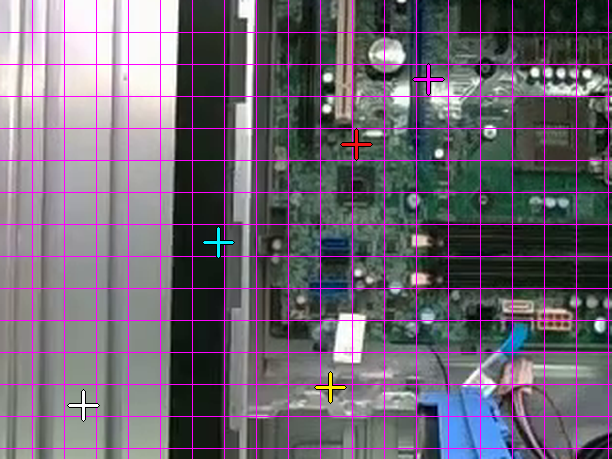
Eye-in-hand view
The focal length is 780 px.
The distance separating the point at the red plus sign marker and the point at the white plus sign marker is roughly 22.1 centimetres.
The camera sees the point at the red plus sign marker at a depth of 44.2 centimetres.
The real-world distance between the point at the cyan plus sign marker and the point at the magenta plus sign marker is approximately 20.1 centimetres.
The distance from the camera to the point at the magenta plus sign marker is 43.9 centimetres.
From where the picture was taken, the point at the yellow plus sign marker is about 35.2 centimetres away.
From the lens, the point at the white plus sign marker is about 47.4 centimetres away.
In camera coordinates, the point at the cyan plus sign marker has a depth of 29.0 centimetres.
